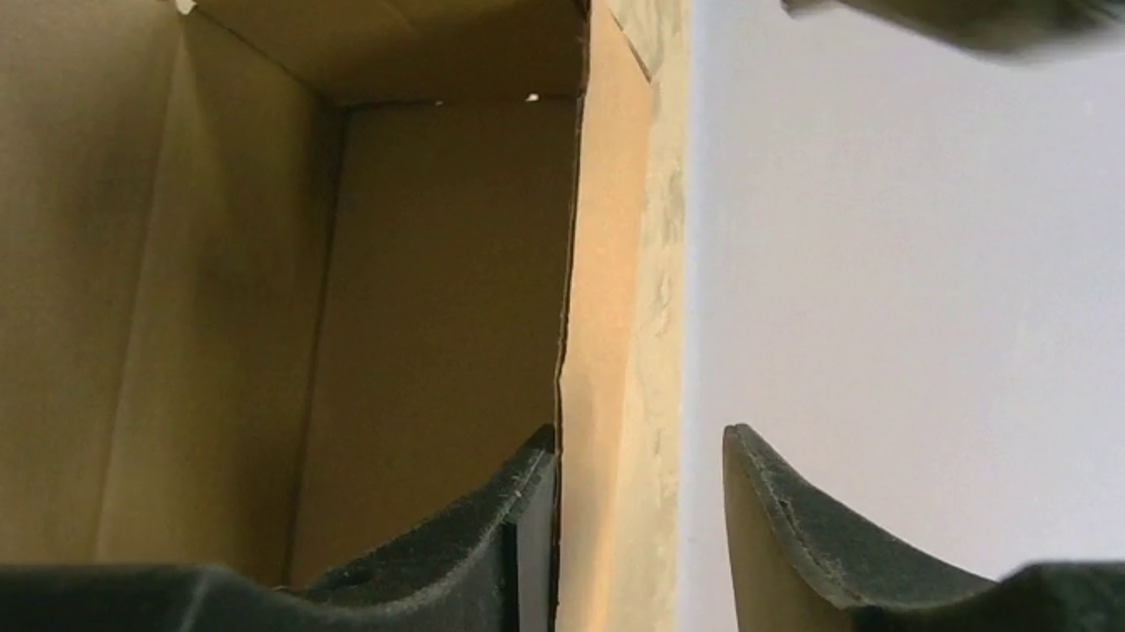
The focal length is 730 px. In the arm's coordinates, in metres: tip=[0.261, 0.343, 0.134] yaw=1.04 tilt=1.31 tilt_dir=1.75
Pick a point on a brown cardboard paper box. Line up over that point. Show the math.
Brown cardboard paper box: at (285, 195)
Going straight down, the gripper lands at: (211, 388)
Gap right in the image ≈ 0.029 m
Gap up in the image ≈ 0.049 m
Image right, in the arm's axes = (cos(yaw), sin(yaw)) = (cos(1.04), sin(1.04)) = (0.506, 0.862)
Image up, in the arm's axes = (-sin(yaw), cos(yaw)) = (-0.862, 0.506)
Move = gap right × image right + gap up × image up = 0.029 × (0.506, 0.862) + 0.049 × (-0.862, 0.506) = (-0.028, 0.050) m
Target = tip + move = (0.261, 0.343) + (-0.028, 0.050) = (0.233, 0.393) m
Distance to move = √((-0.028)² + 0.050²) = 0.057 m
Lined up to begin with (within 0.02 m)? 0.057 ≥ 0.02, so no
